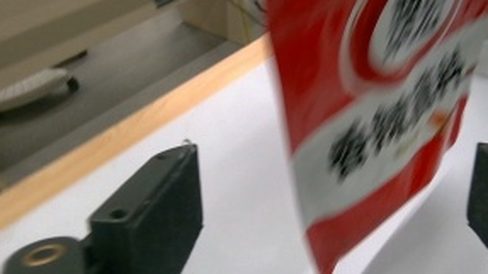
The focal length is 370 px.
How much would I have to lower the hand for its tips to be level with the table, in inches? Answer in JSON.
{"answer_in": 7.1}
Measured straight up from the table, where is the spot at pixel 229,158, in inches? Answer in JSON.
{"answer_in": 0.0}
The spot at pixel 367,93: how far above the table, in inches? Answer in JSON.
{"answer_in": 6.5}
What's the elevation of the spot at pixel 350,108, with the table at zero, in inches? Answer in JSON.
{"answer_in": 6.4}
